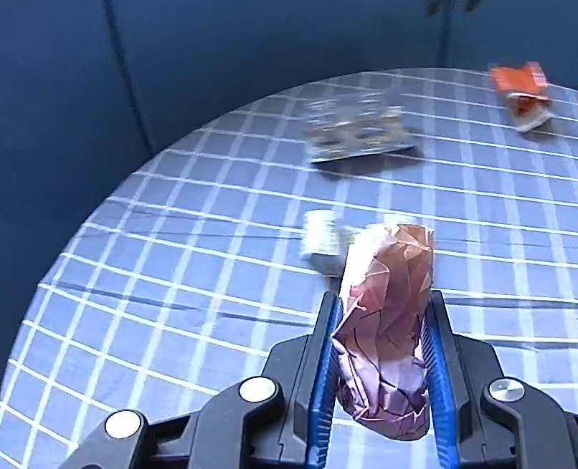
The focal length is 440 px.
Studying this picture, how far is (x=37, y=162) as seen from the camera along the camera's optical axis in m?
0.36

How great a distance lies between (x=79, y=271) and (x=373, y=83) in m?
0.27

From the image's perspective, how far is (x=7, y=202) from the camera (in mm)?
371

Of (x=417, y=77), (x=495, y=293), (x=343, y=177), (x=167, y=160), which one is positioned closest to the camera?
(x=495, y=293)

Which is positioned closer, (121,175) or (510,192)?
(510,192)

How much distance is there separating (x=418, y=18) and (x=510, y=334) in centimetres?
39.2

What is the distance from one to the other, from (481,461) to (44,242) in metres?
0.47

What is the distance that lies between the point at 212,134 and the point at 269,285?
139 mm

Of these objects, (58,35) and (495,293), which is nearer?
(495,293)

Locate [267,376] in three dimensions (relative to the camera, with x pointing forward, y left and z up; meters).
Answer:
(0.088, 0.005, -0.029)

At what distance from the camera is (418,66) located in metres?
0.50

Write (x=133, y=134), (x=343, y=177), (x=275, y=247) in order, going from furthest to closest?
(x=133, y=134), (x=343, y=177), (x=275, y=247)

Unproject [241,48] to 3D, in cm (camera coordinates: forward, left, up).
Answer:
(38.8, 5.0, 17.1)

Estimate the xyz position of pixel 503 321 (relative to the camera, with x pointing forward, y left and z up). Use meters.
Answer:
(0.203, -0.107, -0.046)

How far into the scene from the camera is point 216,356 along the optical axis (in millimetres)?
209

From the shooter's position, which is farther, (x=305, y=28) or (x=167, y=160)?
(x=305, y=28)

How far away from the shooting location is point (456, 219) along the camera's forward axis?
248 millimetres

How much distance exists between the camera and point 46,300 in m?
0.24

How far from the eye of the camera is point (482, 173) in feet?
0.89

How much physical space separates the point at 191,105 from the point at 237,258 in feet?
0.73

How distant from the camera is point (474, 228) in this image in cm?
24.3

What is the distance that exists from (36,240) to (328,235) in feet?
1.15

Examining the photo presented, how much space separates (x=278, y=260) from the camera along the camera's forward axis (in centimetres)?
24.3
